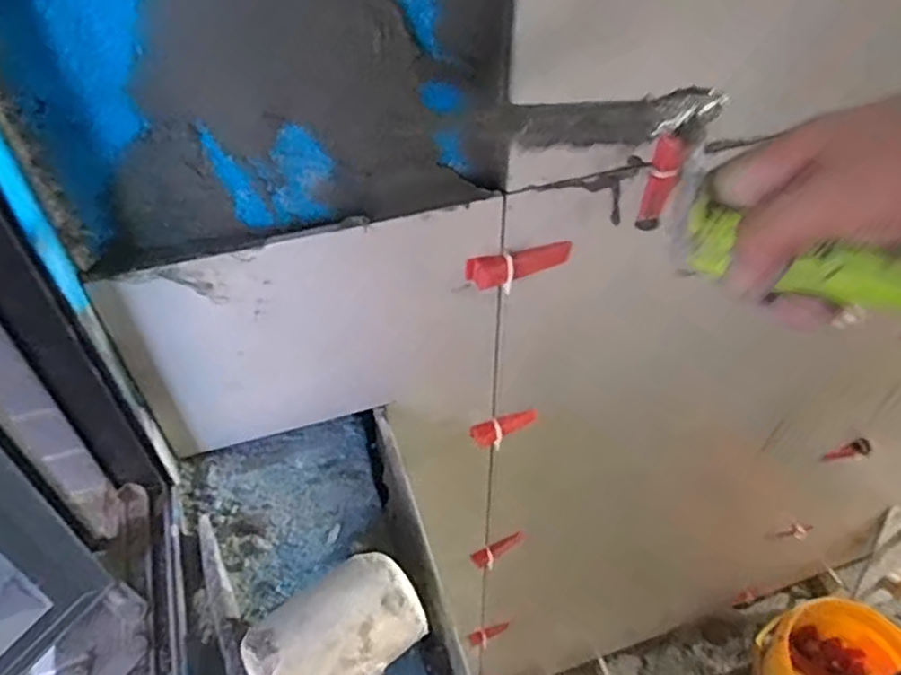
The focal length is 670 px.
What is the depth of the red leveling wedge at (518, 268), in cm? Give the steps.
Endpoints: (464, 276), (569, 257)
Physical size: about 8.2 cm
Size in the image = sqrt((569 - 464)^2 + (276 - 257)^2) = 107 px
Distance = focal length * physical size / size in the image = 670 * 8.2 / 107 = 51.3 cm
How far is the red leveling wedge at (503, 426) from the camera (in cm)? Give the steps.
Endpoints: (470, 436), (537, 412)
Physical size: about 7.1 cm
Size in the image = sqrt((537 - 470)^2 + (436 - 412)^2) = 71 px
Distance = focal length * physical size / size in the image = 670 * 7.1 / 71 = 67.0 cm
